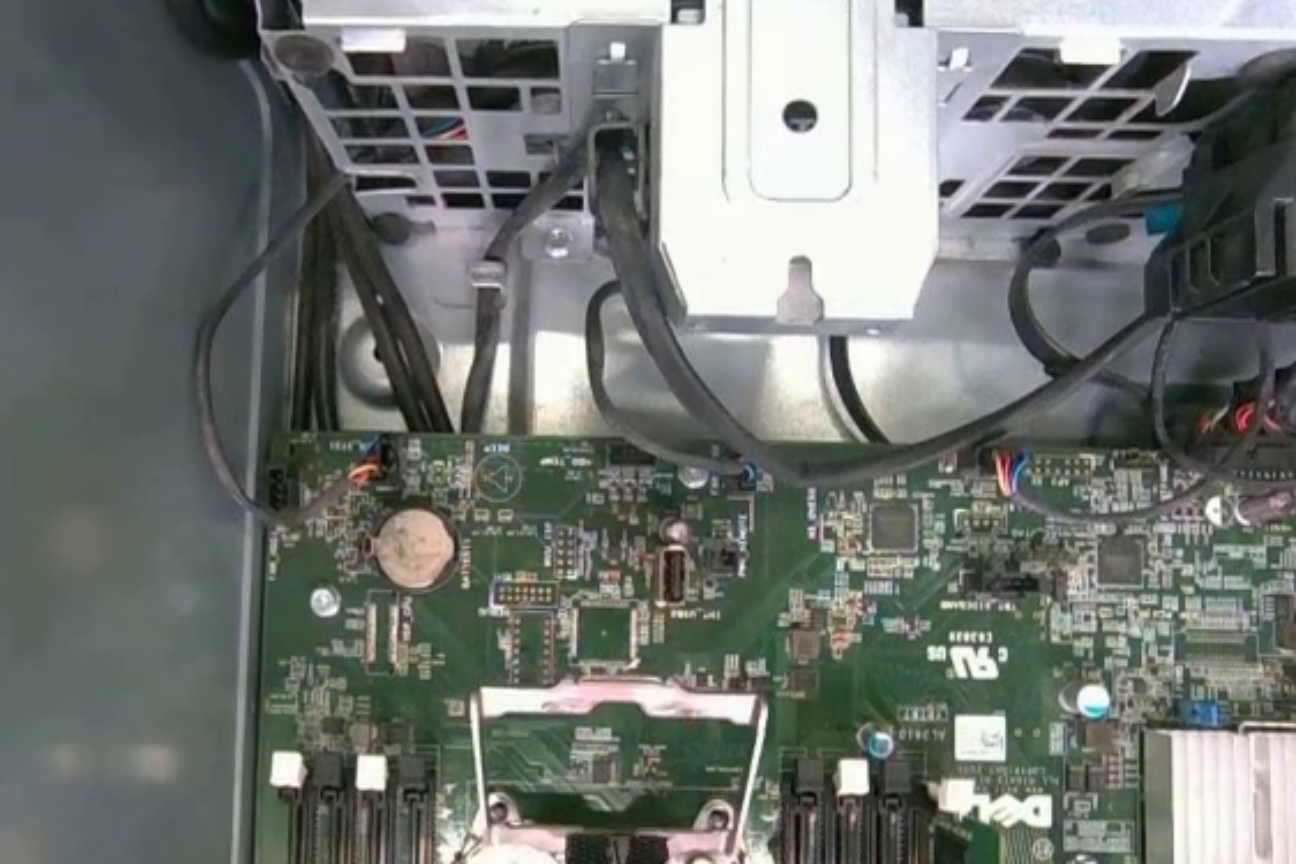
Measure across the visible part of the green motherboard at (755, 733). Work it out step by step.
Real span ≈ 22.7 cm
Opposite edges: (262, 707), (1149, 754)
Span in pixels = √((1149 - 262)² + (754 - 707)²) = 888 px
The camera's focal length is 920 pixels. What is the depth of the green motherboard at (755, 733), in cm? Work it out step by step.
Depth = focal length × real span / span in pixels = 920 × 22.7 / 888 = 23.5 cm
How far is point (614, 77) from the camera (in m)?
0.177
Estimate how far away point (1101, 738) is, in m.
0.226
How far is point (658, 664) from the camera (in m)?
0.235
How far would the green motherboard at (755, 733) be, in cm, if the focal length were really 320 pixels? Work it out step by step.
Depth = focal length × real span / span in pixels = 320 × 22.7 / 888 = 8.2 cm
